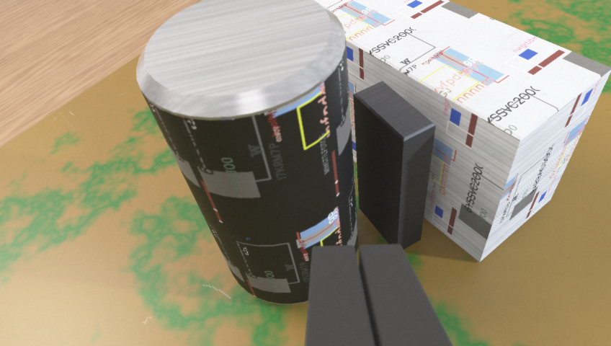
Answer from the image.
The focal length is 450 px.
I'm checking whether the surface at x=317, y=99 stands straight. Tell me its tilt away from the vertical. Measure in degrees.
0

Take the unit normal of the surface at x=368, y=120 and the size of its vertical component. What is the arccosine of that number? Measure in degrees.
90

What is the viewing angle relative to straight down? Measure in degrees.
42

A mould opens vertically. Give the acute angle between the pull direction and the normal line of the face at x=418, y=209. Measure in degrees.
90

